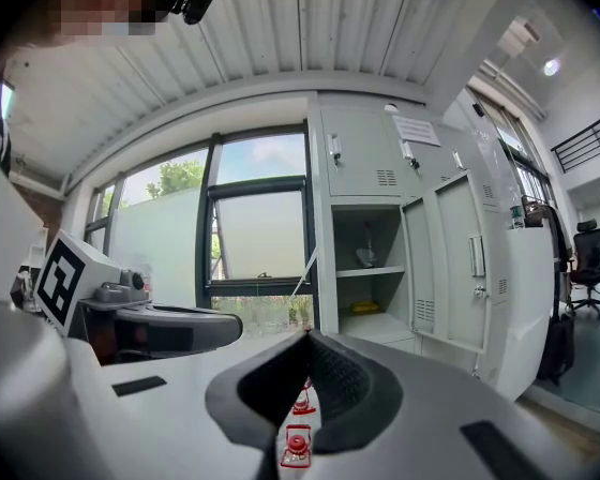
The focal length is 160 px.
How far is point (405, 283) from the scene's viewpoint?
484 mm

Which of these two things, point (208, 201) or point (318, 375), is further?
point (208, 201)

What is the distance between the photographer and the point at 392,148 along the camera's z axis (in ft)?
1.723

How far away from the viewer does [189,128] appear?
129.2cm

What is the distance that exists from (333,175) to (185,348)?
0.554m

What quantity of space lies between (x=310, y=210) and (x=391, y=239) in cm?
72.0

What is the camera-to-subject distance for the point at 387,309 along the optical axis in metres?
0.612

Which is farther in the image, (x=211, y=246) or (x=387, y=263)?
(x=211, y=246)

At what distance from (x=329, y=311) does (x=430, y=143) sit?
0.793 m

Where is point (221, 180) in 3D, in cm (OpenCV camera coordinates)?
(-75.8, -57.4, 144.7)

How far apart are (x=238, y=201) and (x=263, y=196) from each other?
0.232 metres

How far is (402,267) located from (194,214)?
1.639 m

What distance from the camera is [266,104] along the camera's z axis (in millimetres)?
1199

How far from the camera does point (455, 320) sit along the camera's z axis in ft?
0.858

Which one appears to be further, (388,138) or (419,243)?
(388,138)

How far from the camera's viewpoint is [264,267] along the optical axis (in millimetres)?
1355

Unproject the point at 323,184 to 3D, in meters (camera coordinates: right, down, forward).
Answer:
(0.074, -0.181, 0.513)

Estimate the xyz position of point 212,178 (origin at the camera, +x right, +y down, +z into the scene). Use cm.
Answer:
(-80.4, -57.0, 136.4)

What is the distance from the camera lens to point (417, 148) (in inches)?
20.49

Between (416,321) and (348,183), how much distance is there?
1.639ft

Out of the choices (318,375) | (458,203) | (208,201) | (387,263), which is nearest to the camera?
(318,375)

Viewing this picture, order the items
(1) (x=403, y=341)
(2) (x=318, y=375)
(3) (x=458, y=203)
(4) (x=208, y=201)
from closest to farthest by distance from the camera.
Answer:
(2) (x=318, y=375)
(3) (x=458, y=203)
(1) (x=403, y=341)
(4) (x=208, y=201)

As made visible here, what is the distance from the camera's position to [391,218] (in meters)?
0.574
